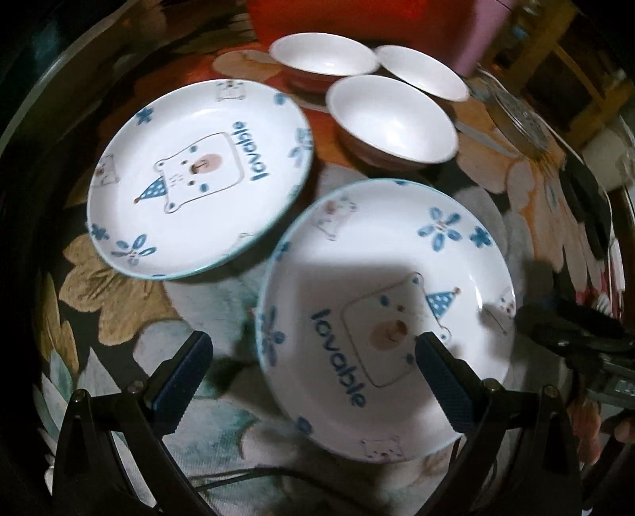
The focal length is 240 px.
What's the depth of the surface at (272, 115) in this frame?
a. 14.2 inches
b. 6.9 inches
-> b. 6.9 inches
Compute the depth of the surface at (219, 147) in camera coordinates.
a. 10.6 inches
b. 4.7 inches
c. 7.1 inches
-> c. 7.1 inches
Depth to the surface at (341, 272), please.
a. 6.4 inches
b. 13.7 inches
c. 29.3 inches
-> a. 6.4 inches
How far does the camera sit from the surface at (334, 108)?
a. 2.8 inches
b. 13.5 inches
c. 6.1 inches
d. 29.7 inches
-> c. 6.1 inches
Where along the depth axis is the surface at (506, 280), counting from the camera?
a. 2.9 inches
b. 11.4 inches
c. 5.7 inches
-> c. 5.7 inches
How far is the surface at (347, 194) from me, looking through this camera?
a. 3.0 inches
b. 5.9 inches
-> b. 5.9 inches
depth of the surface at (216, 452)
a. 11.1 inches
b. 1.0 inches
c. 2.3 inches
d. 5.0 inches
-> d. 5.0 inches
Distance, the surface at (216, 452) to the surface at (219, 147)?
a. 15.7 inches
b. 9.5 inches
-> b. 9.5 inches
